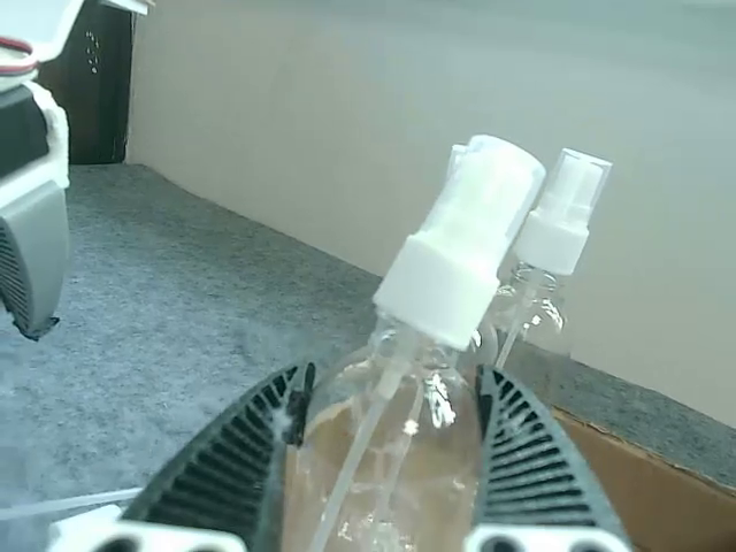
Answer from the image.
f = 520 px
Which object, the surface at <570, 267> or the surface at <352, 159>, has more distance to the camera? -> surface at <352, 159>
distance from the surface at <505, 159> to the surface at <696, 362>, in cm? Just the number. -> 30.8
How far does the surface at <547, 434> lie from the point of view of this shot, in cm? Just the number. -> 9.6
